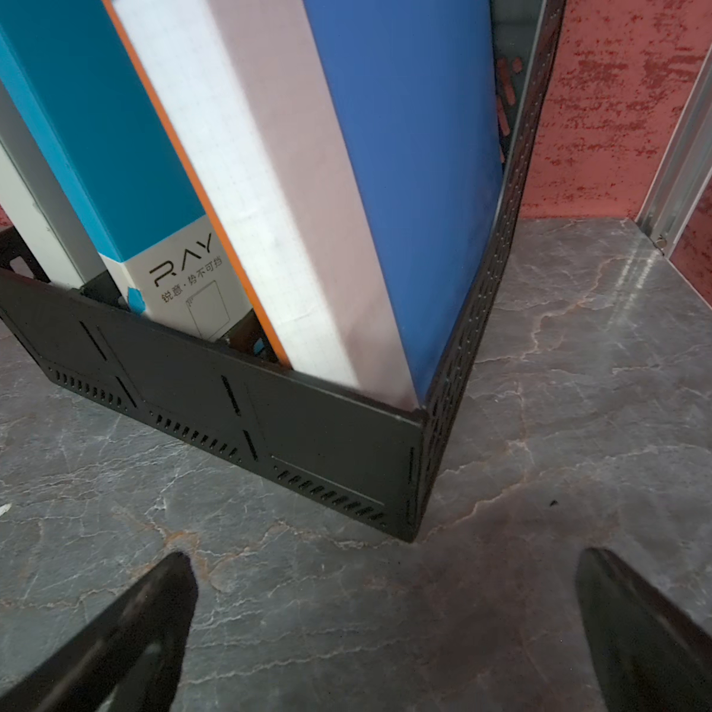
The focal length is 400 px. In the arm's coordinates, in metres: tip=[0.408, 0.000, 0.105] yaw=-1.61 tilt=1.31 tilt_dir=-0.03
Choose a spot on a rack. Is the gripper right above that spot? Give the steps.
Rack: at (253, 418)
Going straight down, the gripper lands at: (392, 678)
Offset right in the image ≈ -0.059 m
Offset up in the image ≈ 0.075 m
Image right, in the arm's axes = (cos(yaw), sin(yaw)) = (cos(-1.61), sin(-1.61)) = (-0.039, -0.999)
Image up, in the arm's axes = (-sin(yaw), cos(yaw)) = (0.999, -0.039)
Move = offset right × image right + offset up × image up = -0.059 × (-0.039, -0.999) + 0.075 × (0.999, -0.039) = (0.077, 0.056) m
New position = tip + move = (0.408, 0.000) + (0.077, 0.056) = (0.485, 0.056) m
Distance to move = √(0.077² + 0.056²) = 0.095 m
Lined up (within 0.02 m)? 0.095 ≥ 0.02, so no
